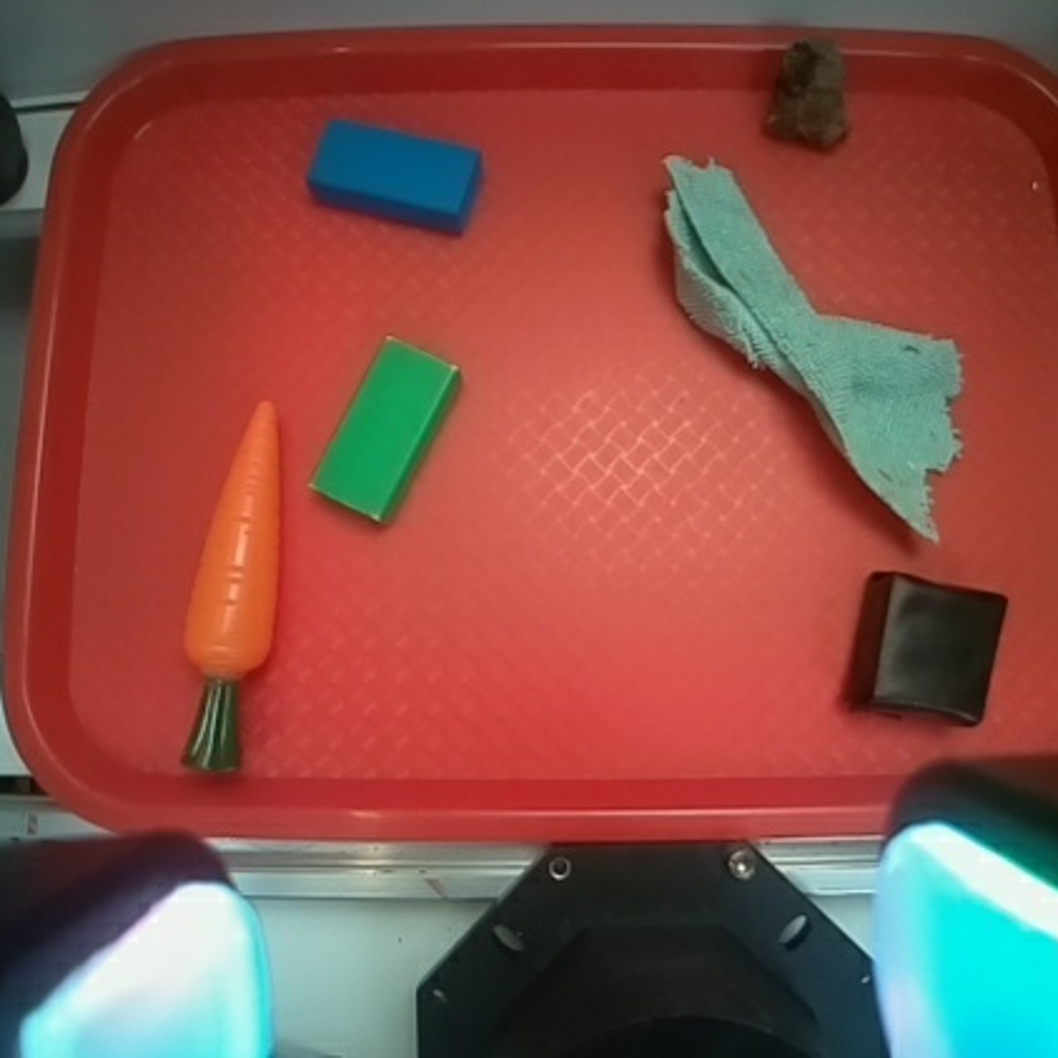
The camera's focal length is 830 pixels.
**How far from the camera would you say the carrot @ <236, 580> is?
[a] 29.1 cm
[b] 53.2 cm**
a

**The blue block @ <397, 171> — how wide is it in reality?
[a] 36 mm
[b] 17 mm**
a

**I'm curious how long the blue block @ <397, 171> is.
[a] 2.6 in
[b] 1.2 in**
a

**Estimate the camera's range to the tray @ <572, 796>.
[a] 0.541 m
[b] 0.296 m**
b

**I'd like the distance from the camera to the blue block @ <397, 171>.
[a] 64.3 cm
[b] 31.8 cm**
b

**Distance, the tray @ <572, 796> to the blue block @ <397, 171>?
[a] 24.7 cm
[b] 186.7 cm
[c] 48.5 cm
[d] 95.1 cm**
a

